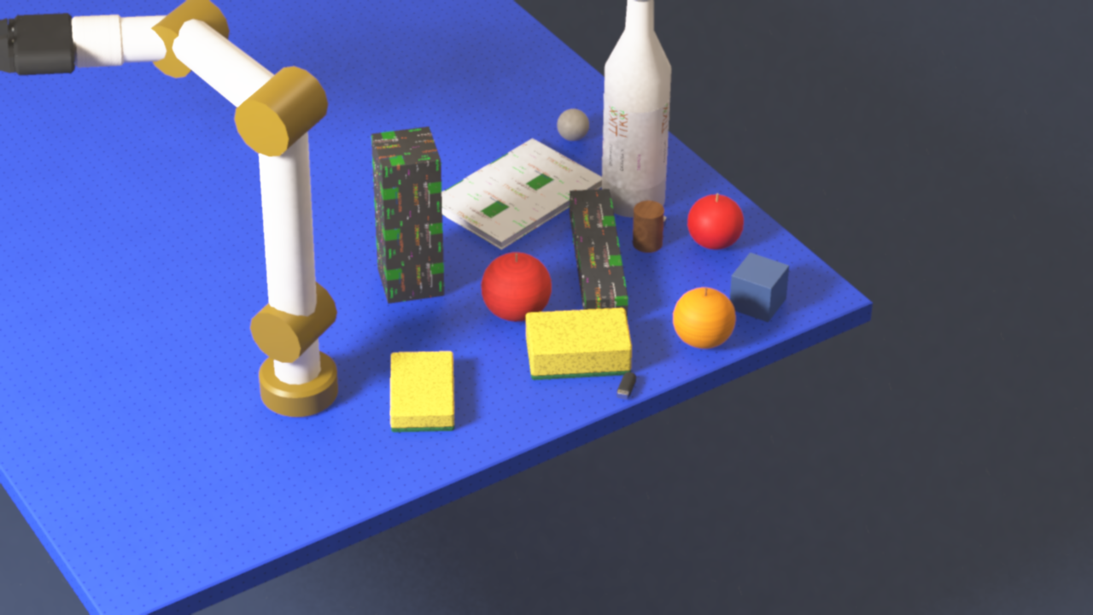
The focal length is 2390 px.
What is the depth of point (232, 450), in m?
2.520
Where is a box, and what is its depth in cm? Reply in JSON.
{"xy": [408, 213], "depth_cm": 264.0}
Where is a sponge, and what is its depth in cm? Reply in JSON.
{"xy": [422, 392], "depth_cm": 255.5}
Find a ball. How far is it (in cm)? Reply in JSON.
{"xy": [573, 125], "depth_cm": 293.7}
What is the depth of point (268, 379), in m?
2.556
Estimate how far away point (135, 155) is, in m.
2.934
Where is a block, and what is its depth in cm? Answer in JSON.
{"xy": [759, 287], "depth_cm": 266.8}
